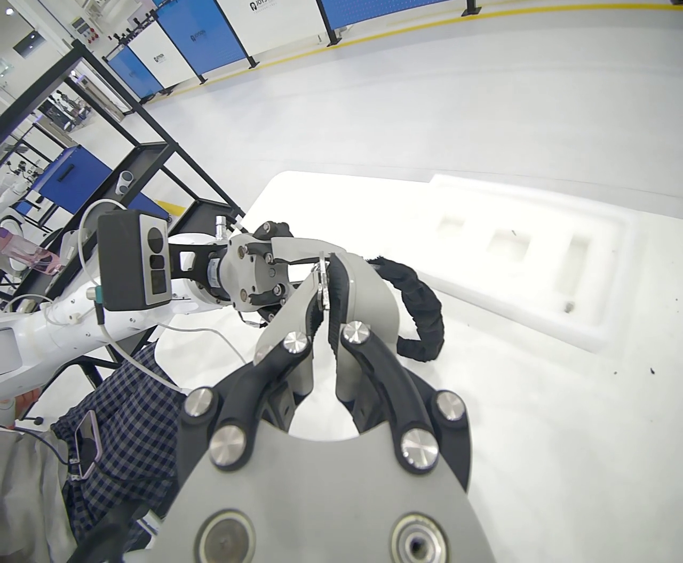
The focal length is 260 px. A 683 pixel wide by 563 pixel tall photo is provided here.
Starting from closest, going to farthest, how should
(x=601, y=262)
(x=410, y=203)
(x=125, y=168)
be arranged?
(x=601, y=262)
(x=410, y=203)
(x=125, y=168)

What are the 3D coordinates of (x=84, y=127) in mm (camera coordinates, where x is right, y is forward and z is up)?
(-4937, 4737, 2936)

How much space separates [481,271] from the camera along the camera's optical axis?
1.193 feet

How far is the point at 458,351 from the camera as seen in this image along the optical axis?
35.6cm

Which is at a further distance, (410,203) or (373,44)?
(373,44)

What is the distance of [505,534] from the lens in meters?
0.247

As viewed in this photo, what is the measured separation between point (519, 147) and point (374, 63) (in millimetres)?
1803

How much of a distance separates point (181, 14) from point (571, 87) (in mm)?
4796

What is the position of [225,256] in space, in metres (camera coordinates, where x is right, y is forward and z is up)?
(-0.101, 0.245, 0.016)

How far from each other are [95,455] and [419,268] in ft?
2.564

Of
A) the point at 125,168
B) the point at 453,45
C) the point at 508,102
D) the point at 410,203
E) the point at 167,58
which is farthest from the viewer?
the point at 167,58

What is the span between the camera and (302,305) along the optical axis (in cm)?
10.4

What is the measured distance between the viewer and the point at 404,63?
206.7cm

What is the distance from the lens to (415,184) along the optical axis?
528 millimetres

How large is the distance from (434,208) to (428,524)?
1.521ft

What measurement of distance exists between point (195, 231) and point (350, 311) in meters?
1.293

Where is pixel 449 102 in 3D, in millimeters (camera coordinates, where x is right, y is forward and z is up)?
(766, 1575, 1103)

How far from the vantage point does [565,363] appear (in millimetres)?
300

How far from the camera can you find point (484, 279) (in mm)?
356

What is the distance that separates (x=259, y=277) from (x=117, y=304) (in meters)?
0.098

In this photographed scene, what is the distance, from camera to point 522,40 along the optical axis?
1.628 m

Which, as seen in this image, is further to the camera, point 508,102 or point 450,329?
point 508,102

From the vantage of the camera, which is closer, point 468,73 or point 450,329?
point 450,329
